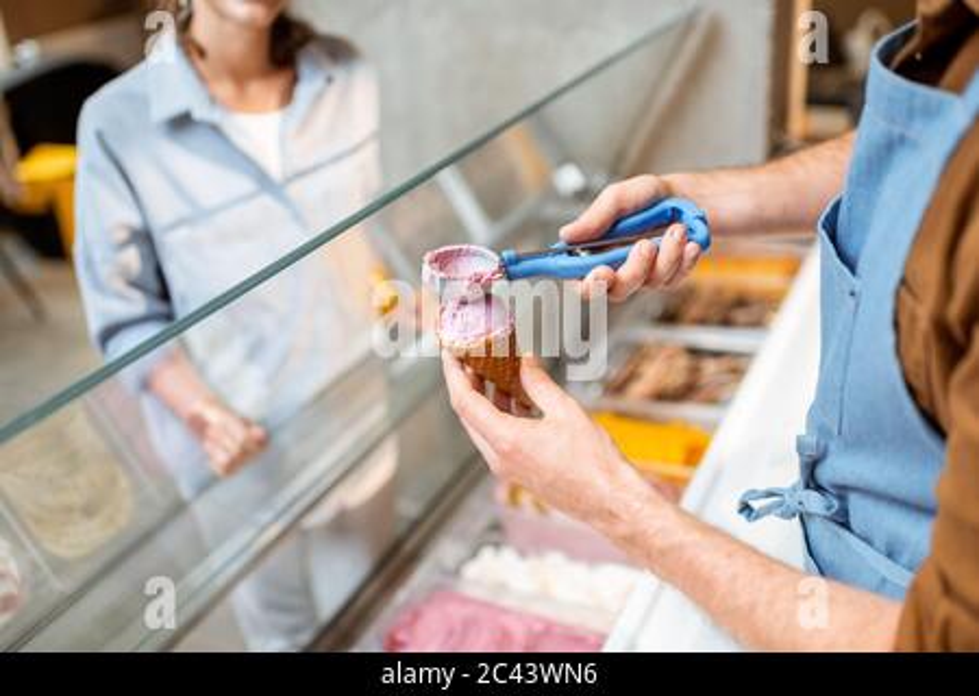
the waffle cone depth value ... 38.0 in
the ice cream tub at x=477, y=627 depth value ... 51.0 in
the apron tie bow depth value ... 39.1 in
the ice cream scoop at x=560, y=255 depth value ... 39.2 in
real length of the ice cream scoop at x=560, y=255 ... 8.0 in
